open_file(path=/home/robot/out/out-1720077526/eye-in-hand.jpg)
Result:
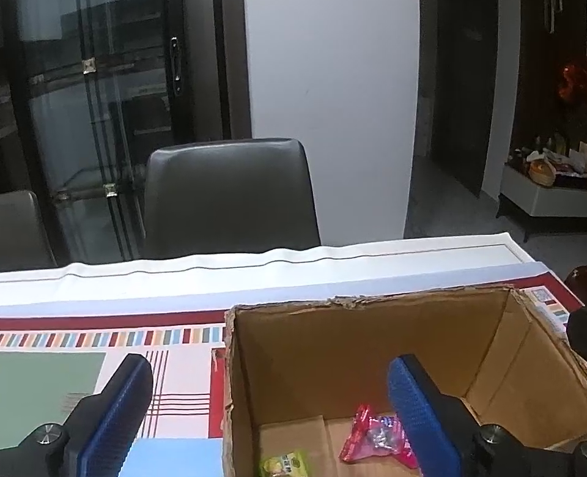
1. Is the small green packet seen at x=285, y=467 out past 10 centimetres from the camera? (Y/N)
Y
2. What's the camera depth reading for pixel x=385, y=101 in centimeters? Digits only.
122.4
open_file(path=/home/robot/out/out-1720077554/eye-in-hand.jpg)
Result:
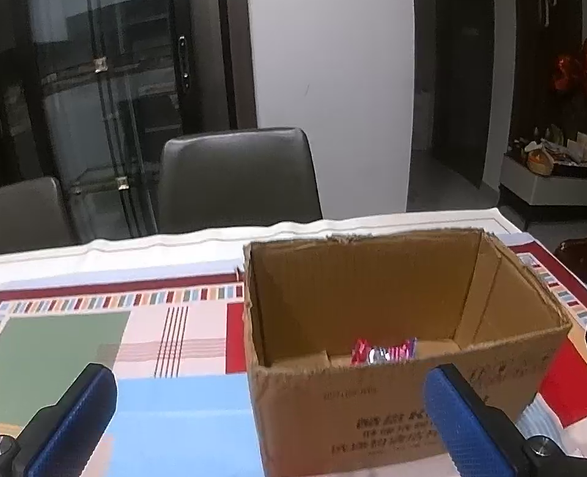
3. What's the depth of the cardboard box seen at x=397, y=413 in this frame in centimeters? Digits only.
22.5
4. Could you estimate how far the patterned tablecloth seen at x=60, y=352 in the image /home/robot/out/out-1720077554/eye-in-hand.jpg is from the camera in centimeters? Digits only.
39.7
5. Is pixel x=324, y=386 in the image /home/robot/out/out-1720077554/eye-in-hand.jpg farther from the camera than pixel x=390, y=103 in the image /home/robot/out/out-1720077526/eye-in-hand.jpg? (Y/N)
N
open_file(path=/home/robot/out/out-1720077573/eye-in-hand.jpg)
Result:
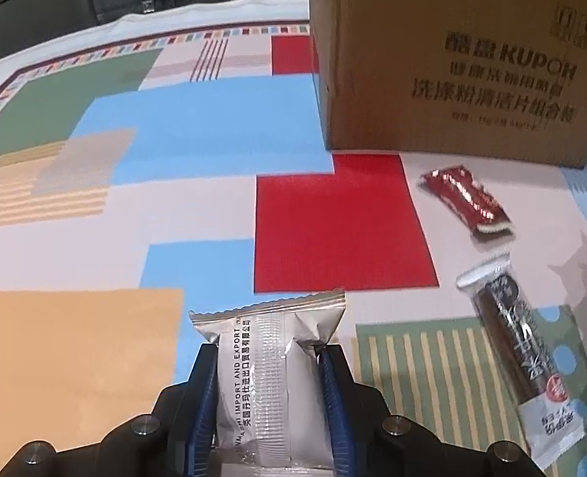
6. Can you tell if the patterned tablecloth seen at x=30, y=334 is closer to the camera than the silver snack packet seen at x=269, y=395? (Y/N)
N
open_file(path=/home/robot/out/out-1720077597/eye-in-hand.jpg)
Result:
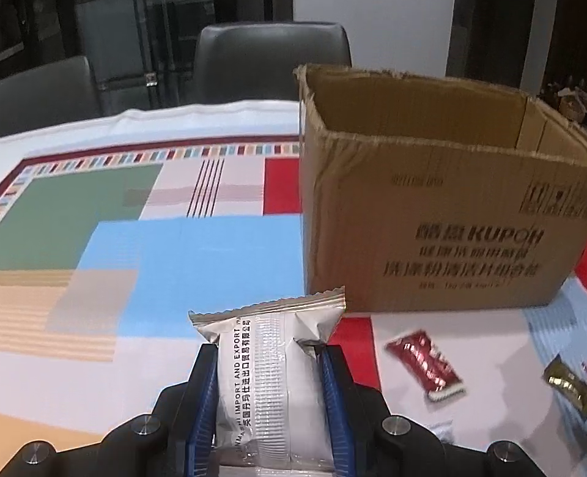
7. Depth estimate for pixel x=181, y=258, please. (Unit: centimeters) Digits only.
33.3
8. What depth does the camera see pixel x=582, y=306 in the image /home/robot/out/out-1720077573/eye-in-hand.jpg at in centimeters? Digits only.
17.2
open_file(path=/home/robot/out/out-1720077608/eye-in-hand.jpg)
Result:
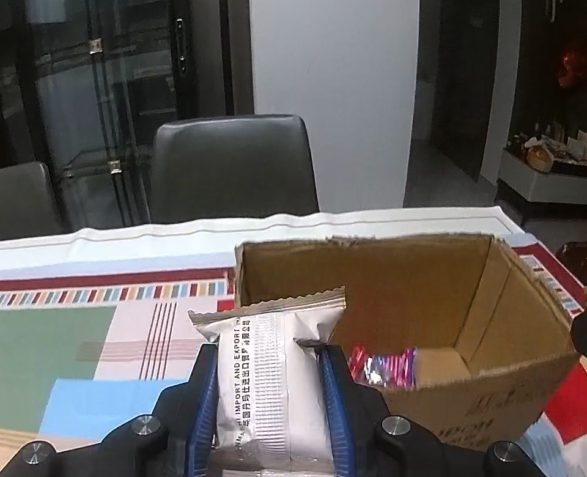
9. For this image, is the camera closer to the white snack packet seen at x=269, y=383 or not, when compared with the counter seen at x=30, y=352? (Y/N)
Y
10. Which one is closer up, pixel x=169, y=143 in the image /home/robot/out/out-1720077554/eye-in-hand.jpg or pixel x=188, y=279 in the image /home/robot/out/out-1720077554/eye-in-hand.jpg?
pixel x=188, y=279 in the image /home/robot/out/out-1720077554/eye-in-hand.jpg
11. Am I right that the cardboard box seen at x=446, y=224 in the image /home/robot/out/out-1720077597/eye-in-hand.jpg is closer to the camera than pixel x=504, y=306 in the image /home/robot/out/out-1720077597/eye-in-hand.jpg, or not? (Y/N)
Y
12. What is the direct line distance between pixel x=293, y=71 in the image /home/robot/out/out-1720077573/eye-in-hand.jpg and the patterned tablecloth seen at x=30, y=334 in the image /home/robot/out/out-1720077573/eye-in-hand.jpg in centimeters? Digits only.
31.1
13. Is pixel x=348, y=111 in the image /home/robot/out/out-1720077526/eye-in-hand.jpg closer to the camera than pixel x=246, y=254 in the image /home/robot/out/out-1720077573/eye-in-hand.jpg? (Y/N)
N
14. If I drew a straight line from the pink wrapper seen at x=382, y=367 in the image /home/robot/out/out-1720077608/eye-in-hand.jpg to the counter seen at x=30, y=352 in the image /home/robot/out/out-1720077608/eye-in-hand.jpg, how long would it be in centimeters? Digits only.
40.6
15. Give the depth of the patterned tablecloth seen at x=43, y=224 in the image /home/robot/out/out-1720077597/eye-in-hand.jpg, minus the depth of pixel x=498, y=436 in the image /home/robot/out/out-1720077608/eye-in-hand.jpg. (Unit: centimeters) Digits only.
14.6
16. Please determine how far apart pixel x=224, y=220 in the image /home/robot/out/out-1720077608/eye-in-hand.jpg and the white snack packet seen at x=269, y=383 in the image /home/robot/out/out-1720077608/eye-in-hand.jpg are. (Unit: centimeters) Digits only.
55.8
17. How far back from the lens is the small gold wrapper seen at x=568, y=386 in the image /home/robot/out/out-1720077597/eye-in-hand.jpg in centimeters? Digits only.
22.0
